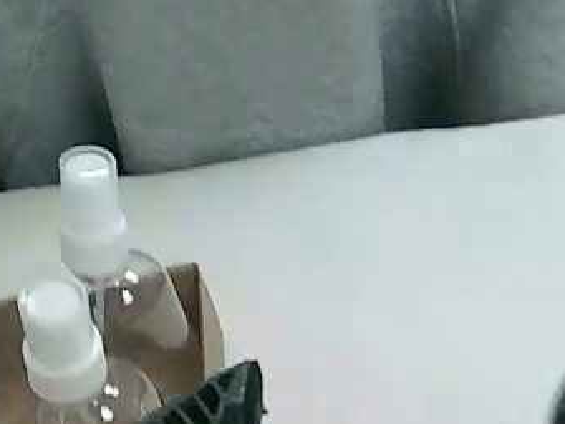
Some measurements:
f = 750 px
* **depth of the surface at x=479, y=78:** 18.5 inches.
* **the surface at x=386, y=149-the surface at x=348, y=292 closer to camera:** The surface at x=348, y=292.
* **the surface at x=434, y=202 z-depth:** 16.3 inches.
* **the surface at x=255, y=22 camera distance:** 16.9 inches.
* **distance from camera to the surface at x=284, y=199:** 17.3 inches.
* **the surface at x=386, y=149 to the surface at x=255, y=22 dist:** 4.2 inches.
